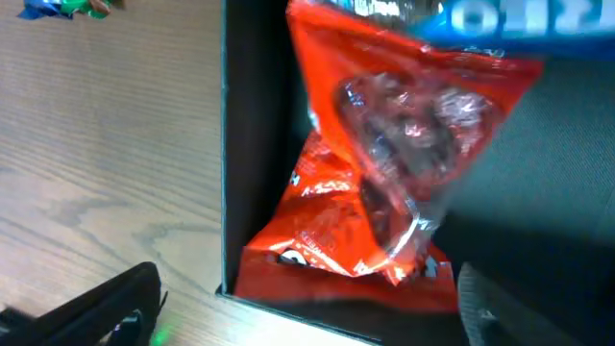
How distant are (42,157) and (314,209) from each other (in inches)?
10.95

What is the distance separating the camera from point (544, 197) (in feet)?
0.544

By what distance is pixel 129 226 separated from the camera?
0.278 m

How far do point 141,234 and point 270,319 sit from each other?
13.6 centimetres

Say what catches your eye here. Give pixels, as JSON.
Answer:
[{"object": "blue Oreo pack", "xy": [509, 17]}]

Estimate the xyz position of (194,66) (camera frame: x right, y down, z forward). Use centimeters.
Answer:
(-7.4, -7.0, 20.9)

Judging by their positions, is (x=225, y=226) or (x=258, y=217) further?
(x=258, y=217)

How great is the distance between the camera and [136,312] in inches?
3.29

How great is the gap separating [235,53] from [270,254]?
0.102 m

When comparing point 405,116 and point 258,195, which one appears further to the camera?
point 258,195

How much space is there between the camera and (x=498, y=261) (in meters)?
0.184

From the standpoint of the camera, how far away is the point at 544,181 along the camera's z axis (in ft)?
0.536

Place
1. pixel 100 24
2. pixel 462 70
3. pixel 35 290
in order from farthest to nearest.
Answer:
pixel 35 290, pixel 100 24, pixel 462 70

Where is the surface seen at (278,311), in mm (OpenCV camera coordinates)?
(-13, 70, 154)

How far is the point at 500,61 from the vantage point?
13.9 cm

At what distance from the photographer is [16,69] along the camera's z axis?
0.857ft

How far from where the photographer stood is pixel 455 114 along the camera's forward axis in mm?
132

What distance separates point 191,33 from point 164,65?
0.106 feet
